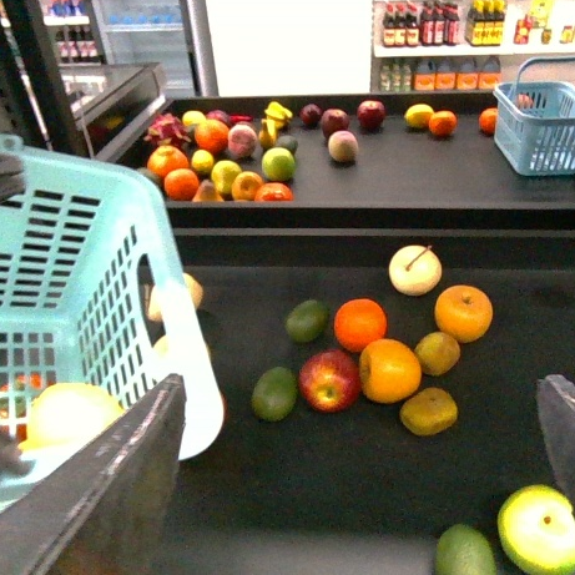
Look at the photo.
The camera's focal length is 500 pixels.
Estimate the red apple at (x=331, y=381)'s real width, not how big it looks in the image. Round it.
My estimate is 8 centimetres.
Which has the lower depth value, the cut green apple at (x=538, y=530) or the red apple at (x=331, y=381)?
the cut green apple
Please compare the small blue basket at (x=538, y=127) and the orange at (x=388, y=371) and say which is nearer to the camera.
The orange is nearer the lens.
